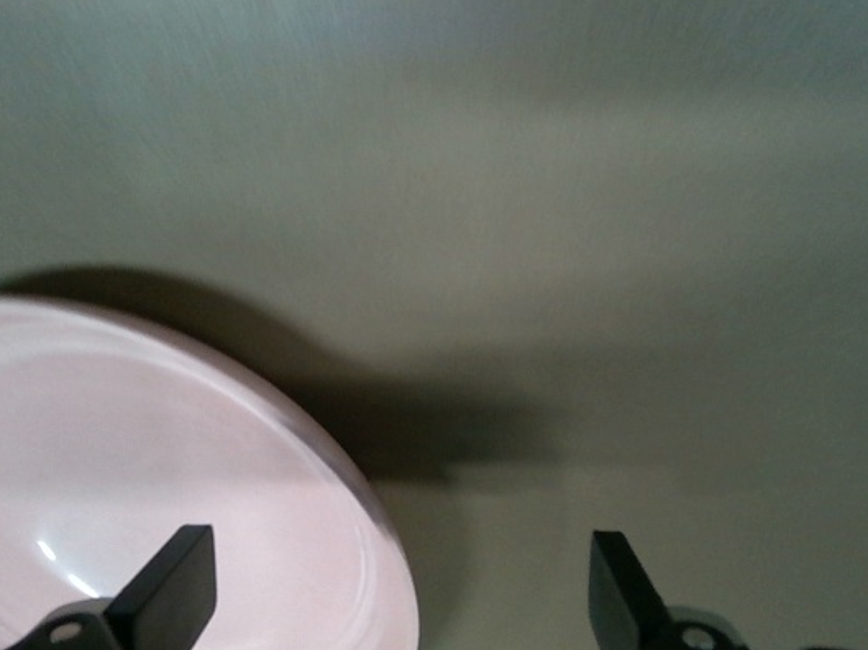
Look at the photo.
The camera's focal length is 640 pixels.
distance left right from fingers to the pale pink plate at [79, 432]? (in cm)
left: 10.2 cm
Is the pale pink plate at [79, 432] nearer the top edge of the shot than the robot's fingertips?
yes
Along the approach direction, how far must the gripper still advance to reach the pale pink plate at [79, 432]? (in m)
0.032 m
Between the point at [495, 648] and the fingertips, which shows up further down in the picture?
the point at [495, 648]
